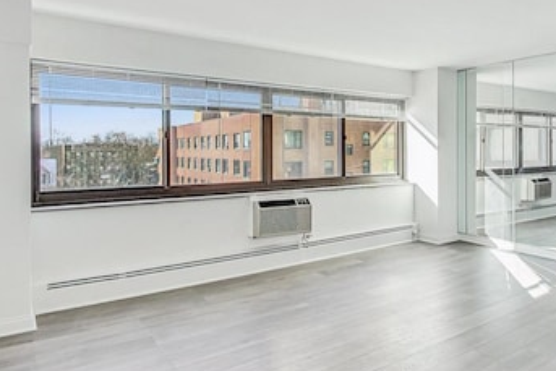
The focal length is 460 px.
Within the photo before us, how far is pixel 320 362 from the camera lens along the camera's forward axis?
2992 mm

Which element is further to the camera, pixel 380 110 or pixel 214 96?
pixel 380 110

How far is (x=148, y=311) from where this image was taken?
4176mm

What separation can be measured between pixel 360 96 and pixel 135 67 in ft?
9.38

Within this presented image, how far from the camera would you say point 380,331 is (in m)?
3.40

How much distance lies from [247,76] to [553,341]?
3.83 meters

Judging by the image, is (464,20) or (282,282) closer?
(464,20)

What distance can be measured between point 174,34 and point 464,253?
4.21 meters

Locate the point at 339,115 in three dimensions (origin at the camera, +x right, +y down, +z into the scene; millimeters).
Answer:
(824, -911, 5882)

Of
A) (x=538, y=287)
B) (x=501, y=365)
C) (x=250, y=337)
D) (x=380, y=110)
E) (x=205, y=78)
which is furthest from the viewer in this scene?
(x=380, y=110)

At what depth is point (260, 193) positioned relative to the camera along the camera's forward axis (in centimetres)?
529

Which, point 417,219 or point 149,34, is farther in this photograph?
point 417,219

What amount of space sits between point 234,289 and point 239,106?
76.4 inches

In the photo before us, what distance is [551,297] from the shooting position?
3839 millimetres

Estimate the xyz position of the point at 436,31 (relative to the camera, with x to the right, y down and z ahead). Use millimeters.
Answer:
(1540, -1493, 4191)

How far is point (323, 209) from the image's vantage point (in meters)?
5.70

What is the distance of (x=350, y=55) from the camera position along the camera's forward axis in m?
5.47

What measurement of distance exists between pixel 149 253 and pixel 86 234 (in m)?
0.58

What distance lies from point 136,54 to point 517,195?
4780mm

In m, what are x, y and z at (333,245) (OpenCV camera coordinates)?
(0.72, 0.74, 5.73)

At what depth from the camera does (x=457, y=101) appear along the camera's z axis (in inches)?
246

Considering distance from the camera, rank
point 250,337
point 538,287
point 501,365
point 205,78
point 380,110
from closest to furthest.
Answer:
point 501,365 → point 250,337 → point 538,287 → point 205,78 → point 380,110

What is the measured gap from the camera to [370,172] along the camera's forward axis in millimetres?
6316
